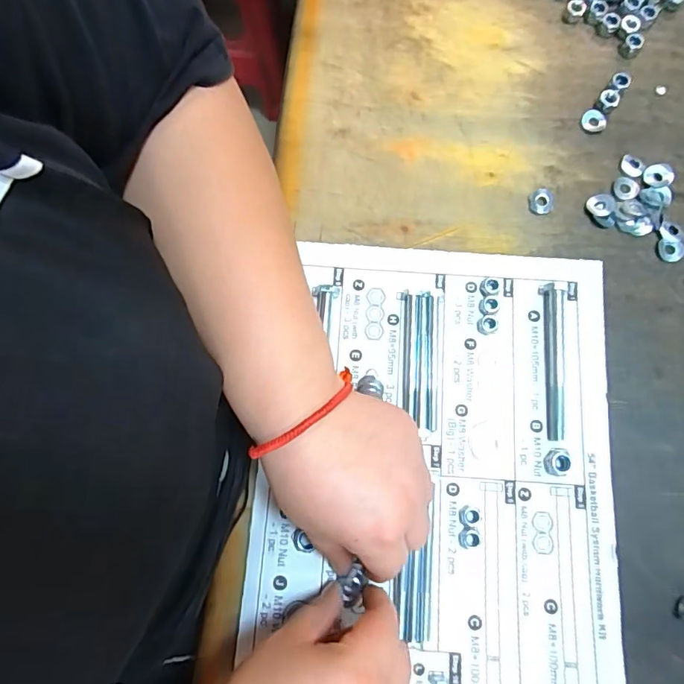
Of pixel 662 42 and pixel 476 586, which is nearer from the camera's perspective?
pixel 476 586

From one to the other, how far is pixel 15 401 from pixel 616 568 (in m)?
0.348

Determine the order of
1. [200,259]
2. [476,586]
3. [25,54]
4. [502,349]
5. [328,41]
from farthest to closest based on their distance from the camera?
[328,41] > [502,349] > [476,586] > [200,259] > [25,54]

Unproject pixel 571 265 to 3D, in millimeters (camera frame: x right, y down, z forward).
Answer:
(172, -57, 358)

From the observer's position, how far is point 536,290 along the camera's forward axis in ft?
1.163

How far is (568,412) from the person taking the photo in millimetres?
335

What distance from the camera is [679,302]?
36.0cm

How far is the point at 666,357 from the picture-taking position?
35.1 cm

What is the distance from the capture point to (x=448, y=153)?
1.292 ft

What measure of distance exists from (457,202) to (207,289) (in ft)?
0.759

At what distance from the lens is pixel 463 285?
356mm

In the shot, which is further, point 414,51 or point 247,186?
point 414,51

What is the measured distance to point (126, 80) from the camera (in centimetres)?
21.2

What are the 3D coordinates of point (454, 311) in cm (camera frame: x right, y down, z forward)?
(8.2, -2.2, 35.1)

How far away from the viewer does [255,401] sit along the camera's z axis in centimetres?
24.9

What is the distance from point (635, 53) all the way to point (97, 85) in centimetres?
43.8

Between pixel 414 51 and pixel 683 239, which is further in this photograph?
pixel 414 51

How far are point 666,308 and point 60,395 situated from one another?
0.395 meters

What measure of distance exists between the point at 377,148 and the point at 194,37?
0.606ft

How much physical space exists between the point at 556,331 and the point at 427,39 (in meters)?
0.278

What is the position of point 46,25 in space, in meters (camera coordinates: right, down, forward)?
(-0.103, -0.111, 0.167)

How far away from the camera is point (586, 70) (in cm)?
41.1

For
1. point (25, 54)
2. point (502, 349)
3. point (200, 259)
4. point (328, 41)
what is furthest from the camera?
point (328, 41)
